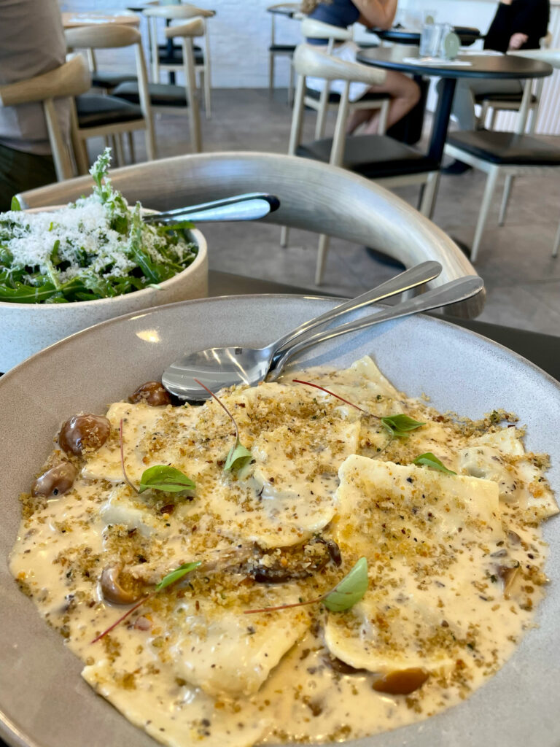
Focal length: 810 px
Any idea how wide the sliced mushroom at (x=401, y=681) is? (in centimeters) Use a full sentence.
The sliced mushroom at (x=401, y=681) is roughly 1.2cm across.
Say the depth of the sliced mushroom at (x=401, y=681). (in centimeters) Use a full sentence.
The sliced mushroom at (x=401, y=681) sits 37.7cm from the camera.
What is the true 3D distance from the wooden dining chair at (x=298, y=203) to the metal spoon at (x=265, y=358)? (in centimeters) Reply in plain English.
Straight-line distance, the wooden dining chair at (x=298, y=203) to the metal spoon at (x=265, y=358): 28.9cm.
